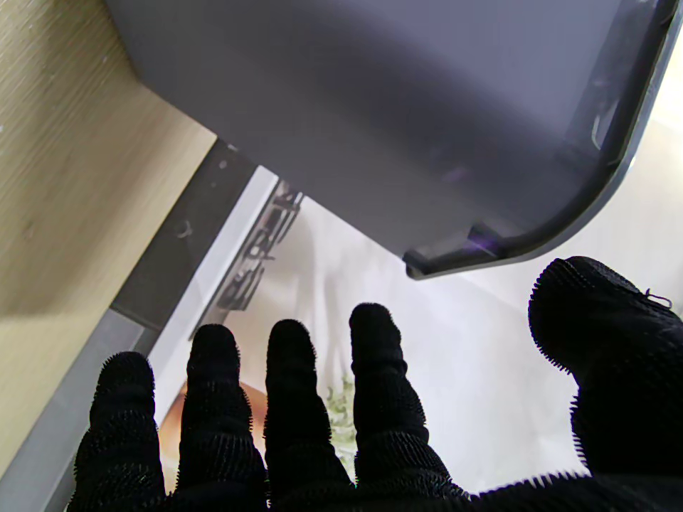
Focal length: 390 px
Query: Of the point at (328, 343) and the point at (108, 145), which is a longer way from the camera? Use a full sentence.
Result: Of the pair the point at (328, 343) and the point at (108, 145), the one farther out is the point at (328, 343).
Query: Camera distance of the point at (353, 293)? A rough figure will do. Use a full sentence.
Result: The point at (353, 293) lies at roughly 50 centimetres from the camera.
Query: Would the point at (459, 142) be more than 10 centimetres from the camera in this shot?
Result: Yes
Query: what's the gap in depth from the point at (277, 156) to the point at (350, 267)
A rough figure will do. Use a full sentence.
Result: The point at (350, 267) sits deeper in the scene than the point at (277, 156), by 24 centimetres.
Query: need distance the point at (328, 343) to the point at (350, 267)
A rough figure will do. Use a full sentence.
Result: From the point at (328, 343) to the point at (350, 267) it is 10 centimetres.
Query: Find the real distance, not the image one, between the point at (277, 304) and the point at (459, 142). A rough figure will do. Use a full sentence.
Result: The distance separating the point at (277, 304) and the point at (459, 142) is roughly 36 centimetres.
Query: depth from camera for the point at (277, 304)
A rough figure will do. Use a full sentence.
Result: Along the camera's viewing axis, the point at (277, 304) is 49 centimetres out.
